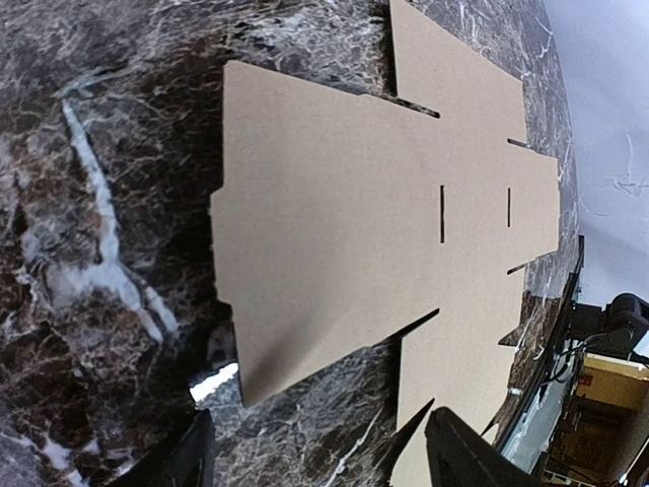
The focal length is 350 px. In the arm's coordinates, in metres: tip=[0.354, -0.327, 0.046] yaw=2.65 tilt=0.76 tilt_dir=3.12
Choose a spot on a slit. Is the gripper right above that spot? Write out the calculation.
Slit: at (442, 223)
Spot straight below the gripper: (268, 392)
Gap right in the picture ≈ 0.108 m
Gap up in the picture ≈ 0.055 m
Picture right, in the arm's axes = (cos(yaw), sin(yaw)) = (cos(2.65), sin(2.65)) = (-0.882, 0.472)
Picture up, in the arm's axes = (-sin(yaw), cos(yaw)) = (-0.472, -0.882)
Move = gap right * picture right + gap up * picture up = 0.108 * (-0.882, 0.472) + 0.055 * (-0.472, -0.882) = (-0.121, 0.002) m
Target = tip + move = (0.354, -0.327) + (-0.121, 0.002) = (0.233, -0.325) m
Length of the move = sqrt((-0.121)^2 + 0.002^2) = 0.121 m
Lined up (within 0.02 m)? 0.121 >= 0.02, so no
